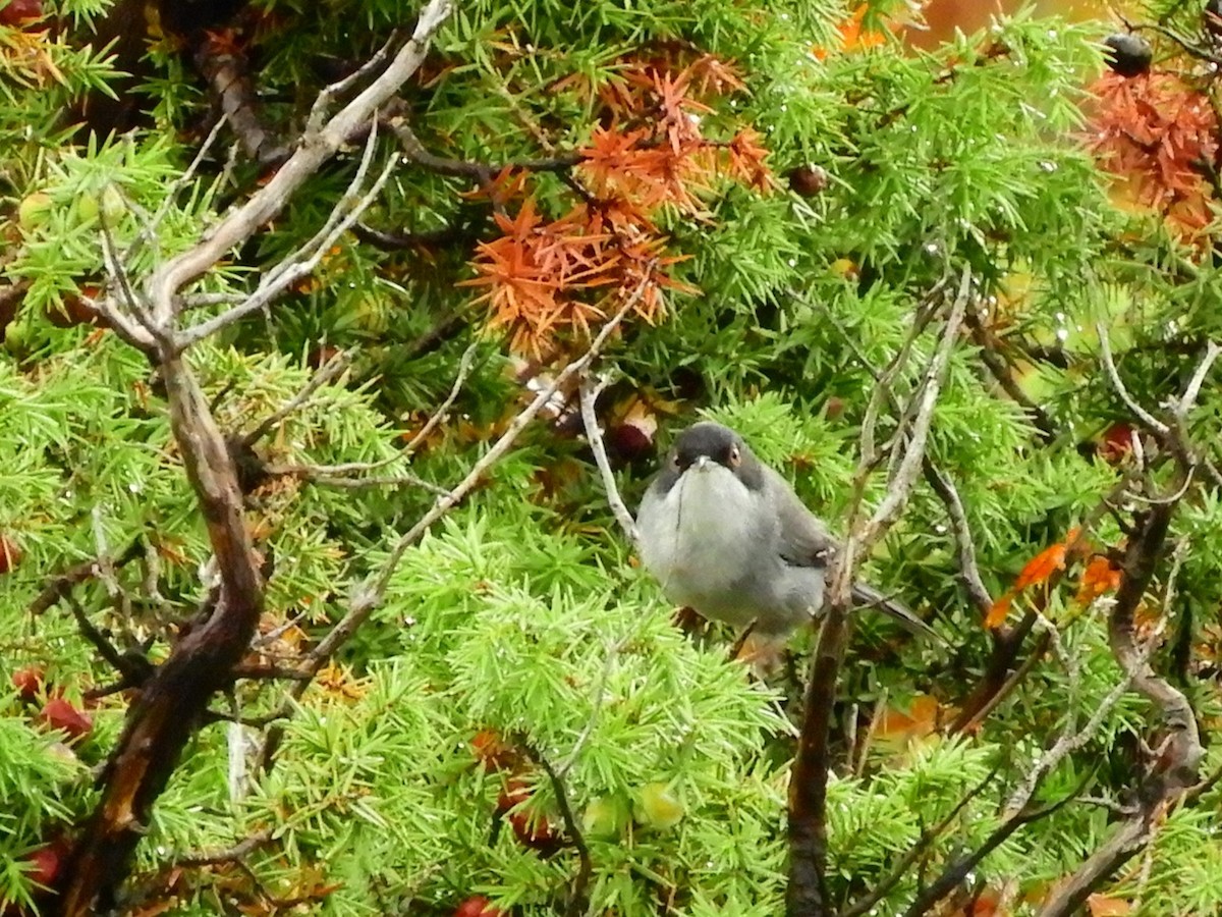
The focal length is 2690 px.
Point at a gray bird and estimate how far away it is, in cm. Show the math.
Pixel: (739, 539)
Endpoints: (656, 476), (935, 635)
Apparent span = √((935 - 656)² + (635 - 476)²) = 321 px
Real span ≈ 10.1 cm
Depth = focal length · real span / apparent span = 2690 · 10.1 / 321 = 84.6 cm
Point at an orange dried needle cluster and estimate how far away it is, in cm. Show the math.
Pixel: (615, 209)
Endpoints: (507, 331), (734, 72)
Apparent span = √((734 - 507)² + (331 - 72)²) = 344 px
Real span ≈ 9.1 cm
Depth = focal length · real span / apparent span = 2690 · 9.1 / 344 = 71.2 cm
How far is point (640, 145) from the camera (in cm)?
71.4
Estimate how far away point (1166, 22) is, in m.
0.804
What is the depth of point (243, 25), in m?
0.754
